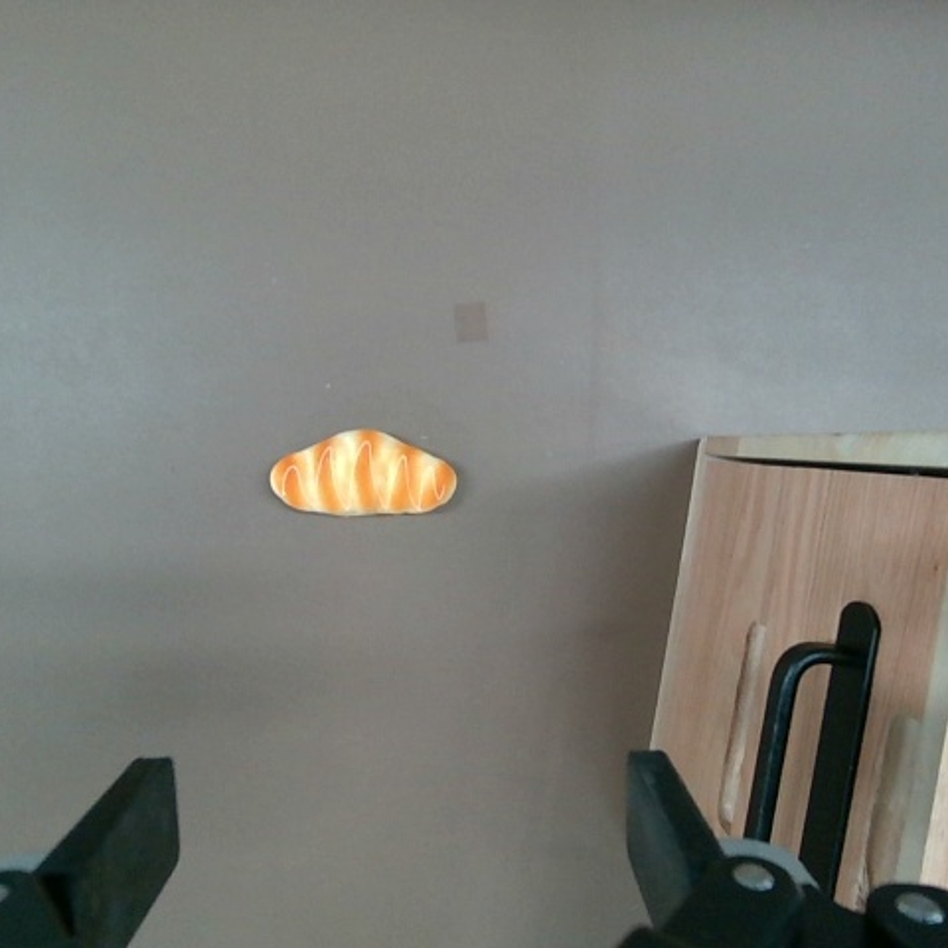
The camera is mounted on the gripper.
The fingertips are 423 millimetres off the work surface.
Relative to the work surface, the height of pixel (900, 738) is 295 millimetres.
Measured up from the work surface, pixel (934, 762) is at 322 millimetres.
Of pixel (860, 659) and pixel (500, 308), pixel (500, 308) is lower.
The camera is 584 millimetres above the work surface.
